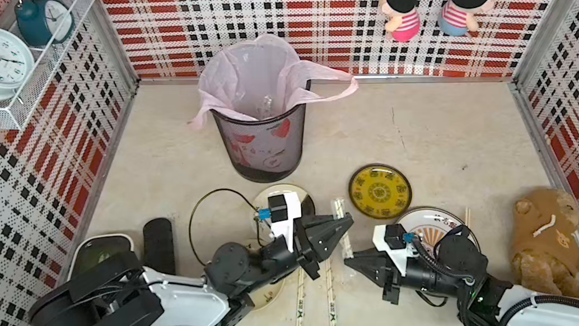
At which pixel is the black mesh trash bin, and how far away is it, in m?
(262, 150), 0.891 m
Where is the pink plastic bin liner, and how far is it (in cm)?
(264, 77), 96.4 cm
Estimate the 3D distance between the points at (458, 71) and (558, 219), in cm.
55.0
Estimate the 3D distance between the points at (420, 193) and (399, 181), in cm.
5.7
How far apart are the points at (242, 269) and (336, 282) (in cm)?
32.8
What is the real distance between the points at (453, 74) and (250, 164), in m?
0.707
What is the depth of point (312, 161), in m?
1.057
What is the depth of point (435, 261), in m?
0.532
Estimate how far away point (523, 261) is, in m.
0.811
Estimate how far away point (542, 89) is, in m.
1.170
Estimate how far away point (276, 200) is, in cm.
61.8
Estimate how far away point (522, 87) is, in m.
1.263
